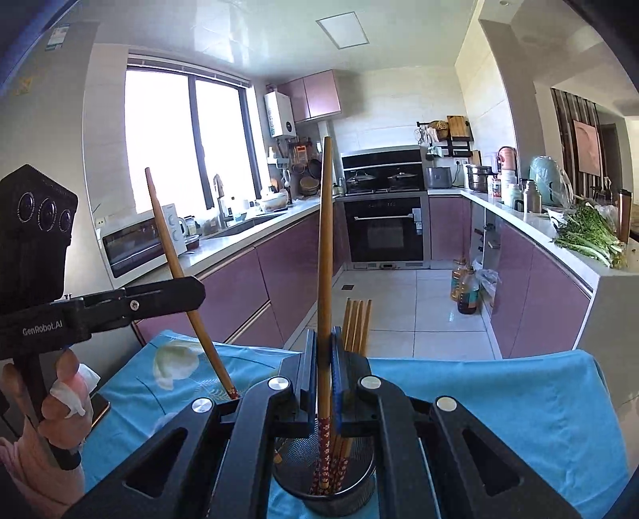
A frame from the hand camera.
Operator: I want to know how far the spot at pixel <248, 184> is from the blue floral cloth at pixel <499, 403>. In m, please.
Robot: 2.524 m
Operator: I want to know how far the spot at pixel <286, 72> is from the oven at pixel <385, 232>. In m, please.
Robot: 2.076 m
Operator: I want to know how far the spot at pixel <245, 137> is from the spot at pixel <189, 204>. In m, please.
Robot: 1.088 m
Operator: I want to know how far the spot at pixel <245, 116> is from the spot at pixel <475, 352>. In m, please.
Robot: 2.854 m
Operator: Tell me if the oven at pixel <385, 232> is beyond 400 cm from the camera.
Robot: no
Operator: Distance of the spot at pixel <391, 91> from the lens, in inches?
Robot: 84.6 in
